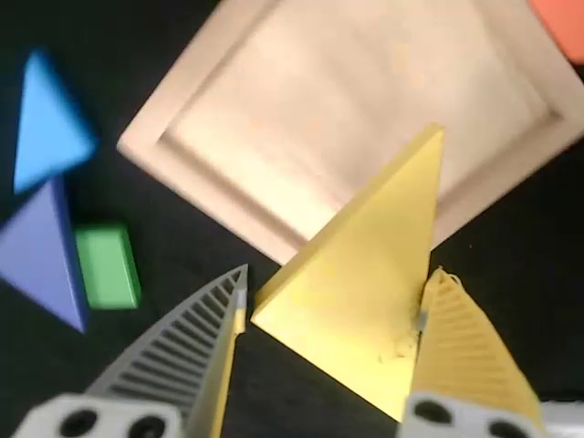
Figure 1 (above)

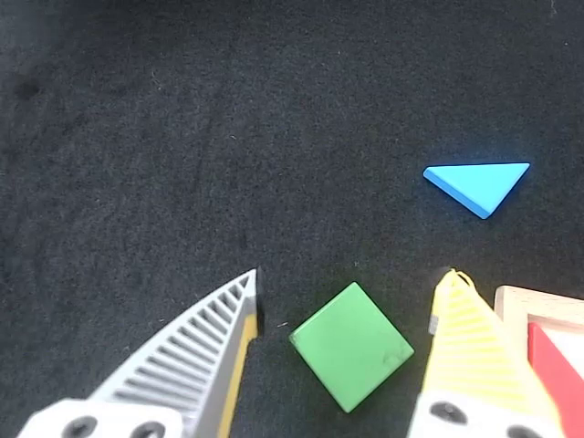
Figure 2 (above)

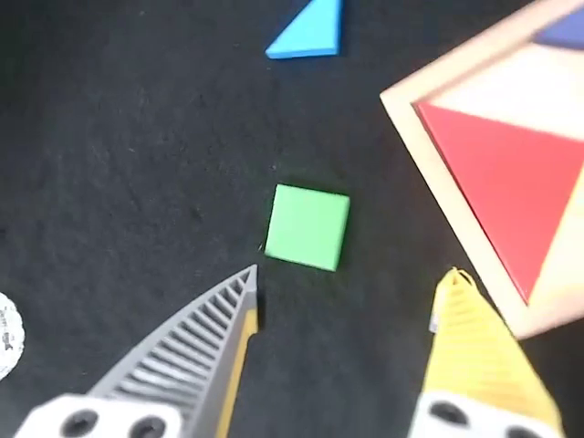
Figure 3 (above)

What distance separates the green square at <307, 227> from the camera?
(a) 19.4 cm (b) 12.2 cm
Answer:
a
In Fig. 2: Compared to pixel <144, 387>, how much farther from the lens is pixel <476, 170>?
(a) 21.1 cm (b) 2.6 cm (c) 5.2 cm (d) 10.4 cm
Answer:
d
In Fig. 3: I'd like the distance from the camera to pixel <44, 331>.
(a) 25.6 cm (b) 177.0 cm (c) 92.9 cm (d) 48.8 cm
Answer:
a
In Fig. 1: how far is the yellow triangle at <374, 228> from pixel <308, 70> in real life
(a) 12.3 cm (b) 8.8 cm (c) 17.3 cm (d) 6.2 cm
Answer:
d
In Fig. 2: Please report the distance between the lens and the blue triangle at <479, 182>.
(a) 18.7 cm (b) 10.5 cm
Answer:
a
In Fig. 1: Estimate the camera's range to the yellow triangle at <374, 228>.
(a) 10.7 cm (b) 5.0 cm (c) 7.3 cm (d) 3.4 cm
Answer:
a
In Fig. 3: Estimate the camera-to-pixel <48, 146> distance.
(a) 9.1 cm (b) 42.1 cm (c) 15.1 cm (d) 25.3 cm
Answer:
d
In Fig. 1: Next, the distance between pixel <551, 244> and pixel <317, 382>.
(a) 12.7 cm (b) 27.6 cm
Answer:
a
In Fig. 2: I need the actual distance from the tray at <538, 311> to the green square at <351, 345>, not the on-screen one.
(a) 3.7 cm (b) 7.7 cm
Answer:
b
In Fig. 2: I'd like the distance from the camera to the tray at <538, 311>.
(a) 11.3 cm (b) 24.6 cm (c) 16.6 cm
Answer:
c
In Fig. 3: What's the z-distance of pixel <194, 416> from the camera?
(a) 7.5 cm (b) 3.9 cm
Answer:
a
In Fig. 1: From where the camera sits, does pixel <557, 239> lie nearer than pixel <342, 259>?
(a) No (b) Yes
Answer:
a
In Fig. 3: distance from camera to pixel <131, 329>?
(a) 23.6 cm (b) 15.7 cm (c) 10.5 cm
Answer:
a
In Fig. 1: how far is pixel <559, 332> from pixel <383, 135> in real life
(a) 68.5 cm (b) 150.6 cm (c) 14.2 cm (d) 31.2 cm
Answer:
c
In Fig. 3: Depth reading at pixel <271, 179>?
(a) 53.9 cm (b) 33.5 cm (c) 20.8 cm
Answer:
c
